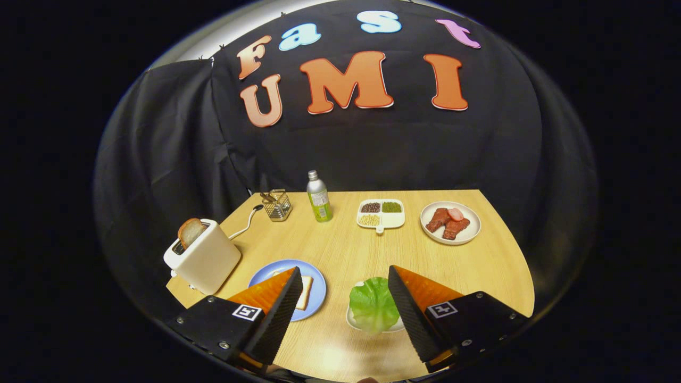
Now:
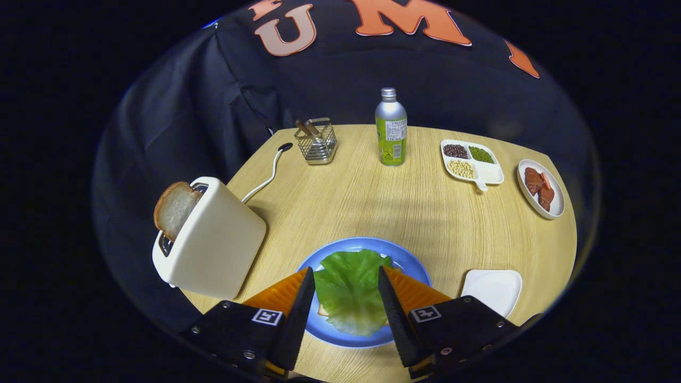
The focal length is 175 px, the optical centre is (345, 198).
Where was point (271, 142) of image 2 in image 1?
[248, 202]
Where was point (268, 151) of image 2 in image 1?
[246, 209]
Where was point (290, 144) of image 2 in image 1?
[262, 206]
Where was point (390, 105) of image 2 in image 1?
[314, 183]
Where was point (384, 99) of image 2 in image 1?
[310, 179]
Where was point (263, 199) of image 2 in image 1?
[241, 240]
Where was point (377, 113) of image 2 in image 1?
[307, 188]
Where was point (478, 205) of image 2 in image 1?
[377, 243]
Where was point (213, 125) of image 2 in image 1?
[205, 179]
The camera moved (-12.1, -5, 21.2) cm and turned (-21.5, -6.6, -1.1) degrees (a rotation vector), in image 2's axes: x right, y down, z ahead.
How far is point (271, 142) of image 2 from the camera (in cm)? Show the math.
In image 1: (248, 202)
Lens distortion: too large to triangulate
Estimated depth ≈ 63.1 cm
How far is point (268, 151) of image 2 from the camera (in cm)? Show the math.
In image 1: (246, 209)
Lens distortion: too large to triangulate
Estimated depth ≈ 58.2 cm
